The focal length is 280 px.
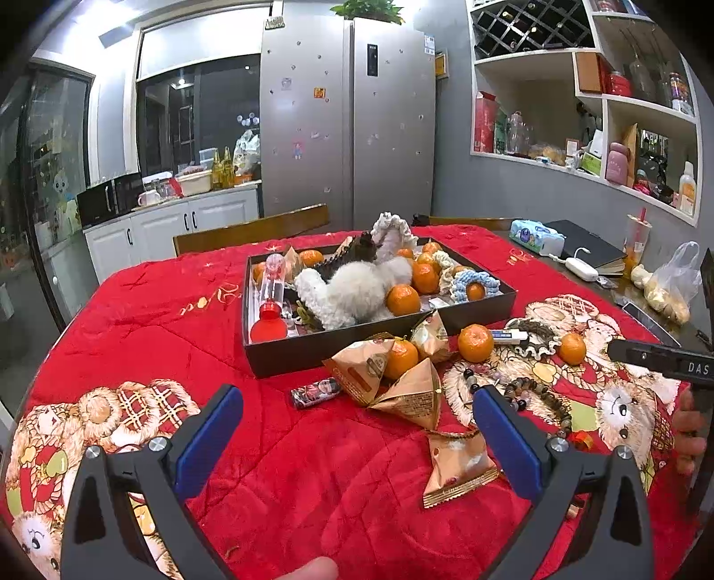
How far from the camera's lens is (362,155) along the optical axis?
1192mm

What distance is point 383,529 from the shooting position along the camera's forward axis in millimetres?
124

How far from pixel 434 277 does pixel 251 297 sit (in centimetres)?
23.1

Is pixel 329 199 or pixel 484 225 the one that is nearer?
pixel 484 225

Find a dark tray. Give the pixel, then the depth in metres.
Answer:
[312,350], 0.238 metres

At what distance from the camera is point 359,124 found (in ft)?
3.624

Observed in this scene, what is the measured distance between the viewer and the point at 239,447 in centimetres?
17.0

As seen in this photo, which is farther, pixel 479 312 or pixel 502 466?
pixel 479 312

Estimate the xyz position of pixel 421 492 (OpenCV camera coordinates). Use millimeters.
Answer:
(41, 122, 146)

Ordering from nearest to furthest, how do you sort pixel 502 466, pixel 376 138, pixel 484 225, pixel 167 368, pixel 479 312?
pixel 502 466 < pixel 167 368 < pixel 479 312 < pixel 484 225 < pixel 376 138

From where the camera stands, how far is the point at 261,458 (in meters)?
0.165

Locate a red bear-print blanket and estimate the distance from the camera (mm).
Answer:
[133, 321], 294 mm

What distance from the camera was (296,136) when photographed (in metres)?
1.059

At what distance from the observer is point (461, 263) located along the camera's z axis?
0.403 metres

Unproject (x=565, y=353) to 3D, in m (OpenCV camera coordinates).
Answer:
(0.229, 0.052, 0.236)

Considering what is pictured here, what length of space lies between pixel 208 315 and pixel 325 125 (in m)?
1.135

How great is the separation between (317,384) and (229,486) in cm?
11.2

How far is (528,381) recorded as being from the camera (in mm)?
213

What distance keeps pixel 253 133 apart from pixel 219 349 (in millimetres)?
1756
